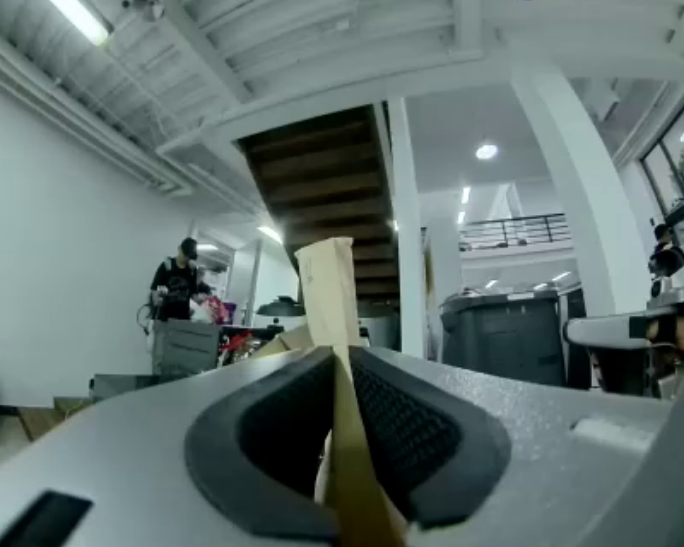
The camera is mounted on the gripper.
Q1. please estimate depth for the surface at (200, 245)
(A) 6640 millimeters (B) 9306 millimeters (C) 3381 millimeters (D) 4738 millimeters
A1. C

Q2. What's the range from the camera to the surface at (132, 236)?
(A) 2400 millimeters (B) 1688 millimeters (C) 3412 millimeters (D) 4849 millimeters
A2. A

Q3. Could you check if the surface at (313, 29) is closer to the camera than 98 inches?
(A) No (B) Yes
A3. B

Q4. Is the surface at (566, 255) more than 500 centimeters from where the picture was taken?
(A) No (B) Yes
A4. B

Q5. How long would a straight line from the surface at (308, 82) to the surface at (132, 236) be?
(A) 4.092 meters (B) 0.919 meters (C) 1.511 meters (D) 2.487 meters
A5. D

